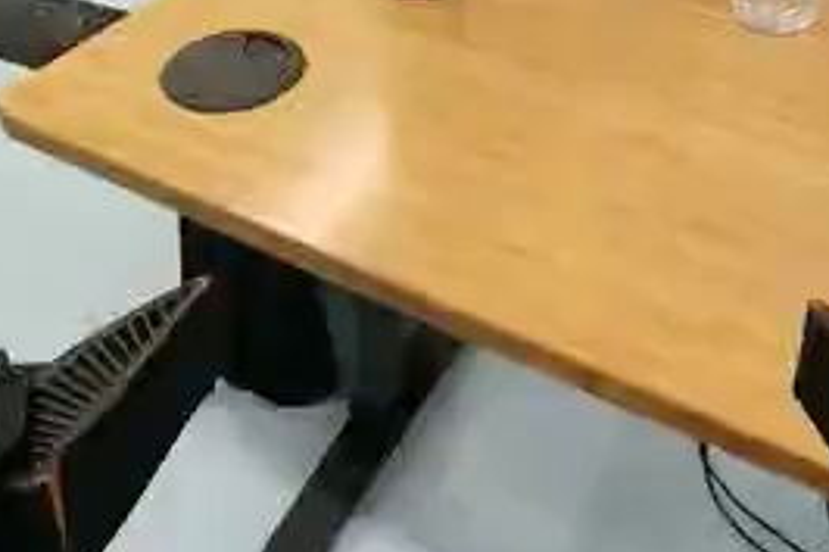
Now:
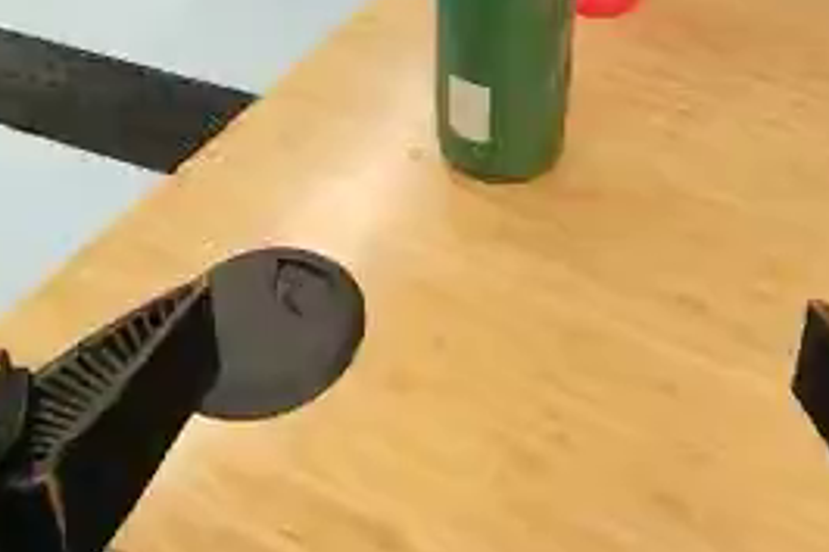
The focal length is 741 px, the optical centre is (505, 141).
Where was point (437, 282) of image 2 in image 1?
[357, 51]
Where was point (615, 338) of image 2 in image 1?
[478, 82]
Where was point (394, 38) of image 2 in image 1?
out of view
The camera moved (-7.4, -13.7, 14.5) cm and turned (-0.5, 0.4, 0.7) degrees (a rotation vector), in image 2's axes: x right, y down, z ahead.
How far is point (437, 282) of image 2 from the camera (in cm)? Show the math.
Match in image 1: (357, 51)
Lens distortion: small
Corrected for the turn = (357, 51) rotated by (0.5, -0.4, -0.7) degrees = (350, 46)
Shift in y = 46 - 282 = -236 px
Pixels from centre = 46 - 141 = -95 px
Depth = (focal length · move down - pixels from centre · move ahead) / shift = (741 · (-13.7) - (-95) · 14.5) / (-236) = (-10151.7 - (-1377.5)) / (-236) = -8774.2 / (-236) = 37.2 cm
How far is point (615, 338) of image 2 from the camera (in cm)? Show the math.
Match in image 1: (478, 82)
Lens distortion: small
Corrected for the turn = (478, 82) rotated by (0.5, -0.4, -0.7) degrees = (472, 76)
Shift in y = 76 - 338 = -262 px
Pixels from centre = 76 - 141 = -65 px
Depth = (focal length · move down - pixels from centre · move ahead) / shift = (741 · (-13.7) - (-65) · 14.5) / (-262) = (-10151.7 - (-942.5)) / (-262) = -9209.2 / (-262) = 35.1 cm
